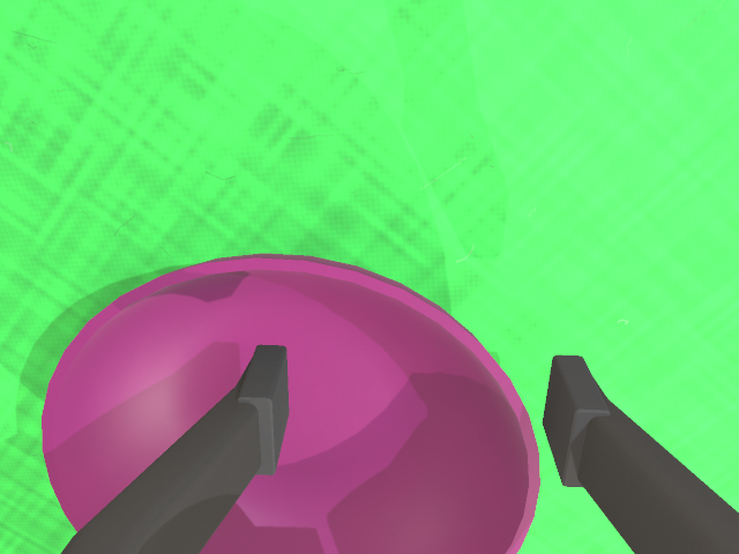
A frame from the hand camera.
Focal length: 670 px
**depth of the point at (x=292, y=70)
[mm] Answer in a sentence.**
It's roughly 174 mm from the lens.

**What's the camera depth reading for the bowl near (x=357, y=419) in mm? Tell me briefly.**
Roughly 217 mm from the viewpoint.

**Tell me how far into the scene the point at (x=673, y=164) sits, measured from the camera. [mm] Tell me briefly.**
Maybe 178 mm.

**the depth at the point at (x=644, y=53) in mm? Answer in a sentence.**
Its depth is about 166 mm.

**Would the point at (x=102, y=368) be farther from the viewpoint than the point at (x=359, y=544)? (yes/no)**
No

